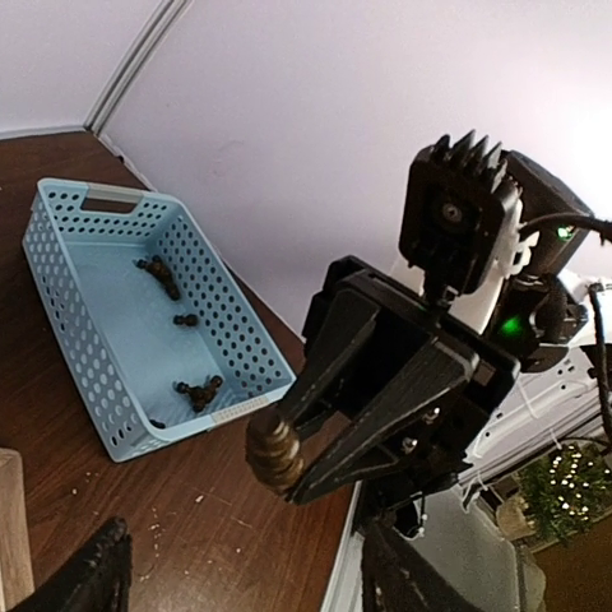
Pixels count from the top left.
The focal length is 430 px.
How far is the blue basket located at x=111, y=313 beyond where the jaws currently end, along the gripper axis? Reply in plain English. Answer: In the pointing direction, the distance still to close between the jaws and the blue basket located at x=111, y=313 is 14.1 in.
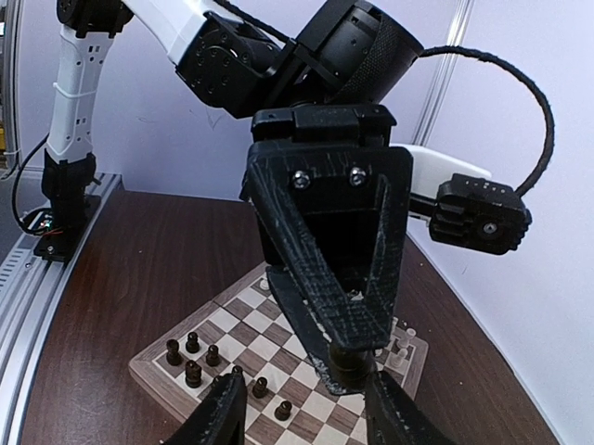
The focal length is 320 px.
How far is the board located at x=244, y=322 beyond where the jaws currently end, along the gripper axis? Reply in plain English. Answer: In the pointing direction, the distance still to close between the jaws and the board located at x=244, y=322 is 9.1 in.
